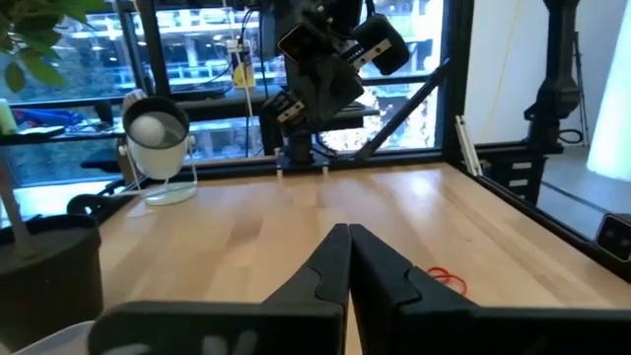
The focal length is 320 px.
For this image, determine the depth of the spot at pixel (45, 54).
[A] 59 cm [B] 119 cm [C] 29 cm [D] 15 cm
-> [C]
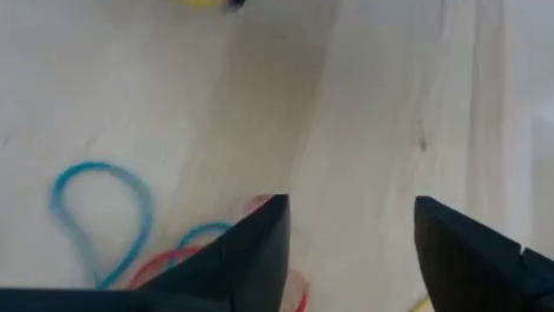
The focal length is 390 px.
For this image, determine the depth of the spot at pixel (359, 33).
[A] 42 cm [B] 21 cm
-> [B]
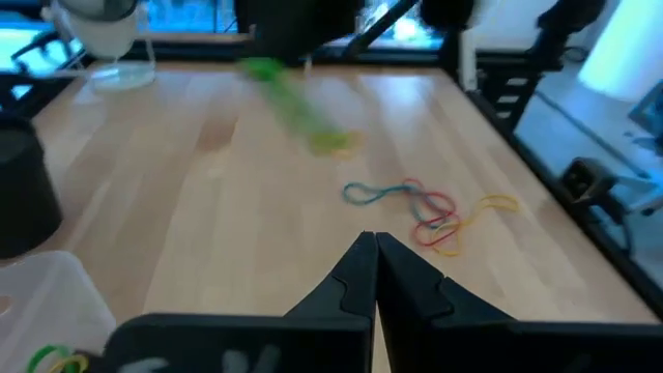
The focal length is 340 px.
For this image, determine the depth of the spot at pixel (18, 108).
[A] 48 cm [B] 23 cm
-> [A]
